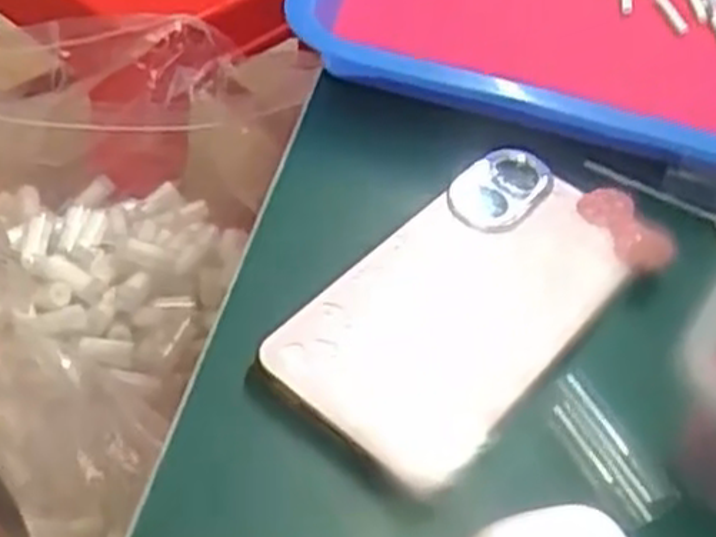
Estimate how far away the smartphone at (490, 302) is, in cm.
36.7
